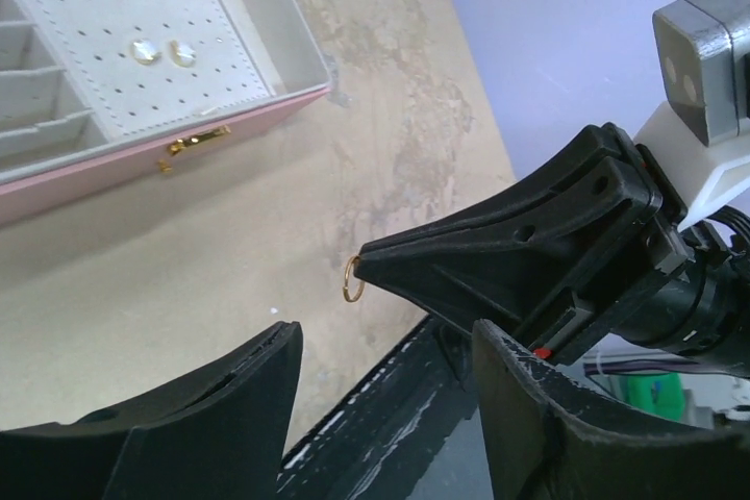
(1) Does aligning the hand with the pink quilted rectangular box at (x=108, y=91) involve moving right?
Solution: No
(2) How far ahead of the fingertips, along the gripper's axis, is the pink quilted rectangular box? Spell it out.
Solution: One hundred nineteen millimetres
